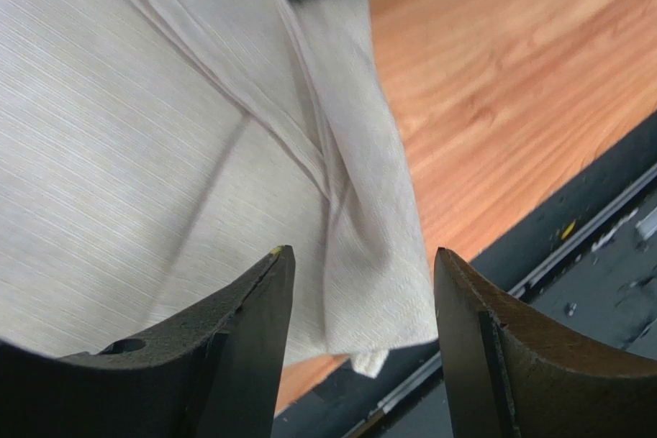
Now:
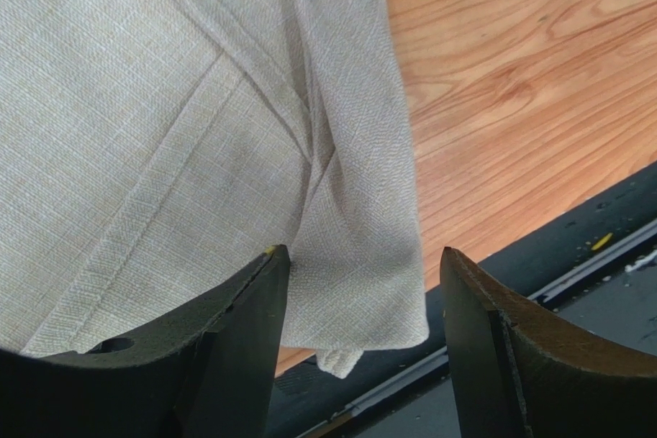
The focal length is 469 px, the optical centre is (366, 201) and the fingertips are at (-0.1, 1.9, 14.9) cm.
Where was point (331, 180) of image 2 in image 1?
[349, 209]
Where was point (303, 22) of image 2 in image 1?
[315, 87]
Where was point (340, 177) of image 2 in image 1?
[357, 205]
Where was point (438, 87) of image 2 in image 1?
[419, 119]
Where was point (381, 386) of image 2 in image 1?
[406, 381]
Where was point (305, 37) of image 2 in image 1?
[318, 98]
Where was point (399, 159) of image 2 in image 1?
[402, 184]
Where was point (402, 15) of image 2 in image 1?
[383, 67]
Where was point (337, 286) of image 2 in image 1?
[368, 294]
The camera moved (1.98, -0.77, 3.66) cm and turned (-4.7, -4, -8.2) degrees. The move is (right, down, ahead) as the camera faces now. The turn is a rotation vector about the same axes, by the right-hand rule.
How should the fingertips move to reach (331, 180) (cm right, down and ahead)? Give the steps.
Match in image 1: (349, 209)
Lens distortion: small
Without the rotation = (349, 209) rotated by (4.7, 4, 8.2) degrees = (383, 170)
Parallax in x = 383 - 331 = 52 px
Pixels from centre = 383 - 366 = 17 px
Depth = (focal length * move right - pixels from centre * move ahead) / parallax = (469 * 1.98 - 17 * 3.66) / 52 = (928.62 - 62.22) / 52 = 866.4 / 52 = 16.7 cm
Right of the camera = (x - centre x) * depth / focal length = (331 - 366) * 16.7 / 469 = -1.2 cm
Down from the camera = (y - centre y) * depth / focal length = (180 - 201) * 16.7 / 469 = -0.7 cm
Offset = (right, down, depth) - fingertips = (-1.2, -0.7, 16.7) - (-0.1, 1.9, 14.9) = (-1.1, -2.6, 1.8) cm
If I closed now, would that point be between the fingertips? no
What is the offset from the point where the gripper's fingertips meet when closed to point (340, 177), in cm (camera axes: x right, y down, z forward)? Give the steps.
Match in image 1: (357, 205)
Lens distortion: small
Without the rotation = (357, 205) rotated by (4.7, 4, 8.2) degrees = (392, 168)
Parallax in x = 392 - 340 = 52 px
Pixels from centre = 392 - 366 = 26 px
Depth = (focal length * move right - pixels from centre * move ahead) / parallax = (469 * 1.98 - 26 * 3.66) / 52 = (928.62 - 95.16) / 52 = 833.46 / 52 = 16.0 cm
Right of the camera = (x - centre x) * depth / focal length = (340 - 366) * 16.0 / 469 = -0.9 cm
Down from the camera = (y - centre y) * depth / focal length = (177 - 201) * 16.0 / 469 = -0.8 cm
Offset = (right, down, depth) - fingertips = (-0.9, -0.8, 16.0) - (-0.1, 1.9, 14.9) = (-0.8, -2.7, 1.1) cm
If I closed now, would that point be between the fingertips? no
